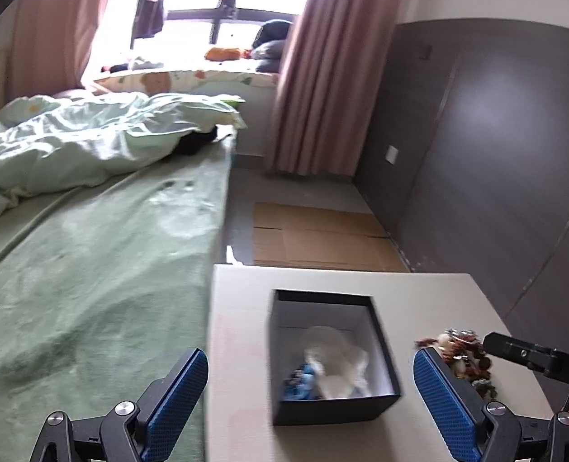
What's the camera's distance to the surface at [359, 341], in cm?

27 cm

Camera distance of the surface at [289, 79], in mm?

1402 mm

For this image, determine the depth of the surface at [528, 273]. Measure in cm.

55 cm

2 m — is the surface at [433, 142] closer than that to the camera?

Yes

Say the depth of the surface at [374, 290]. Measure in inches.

14 in

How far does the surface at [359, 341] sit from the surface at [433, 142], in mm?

1073 mm

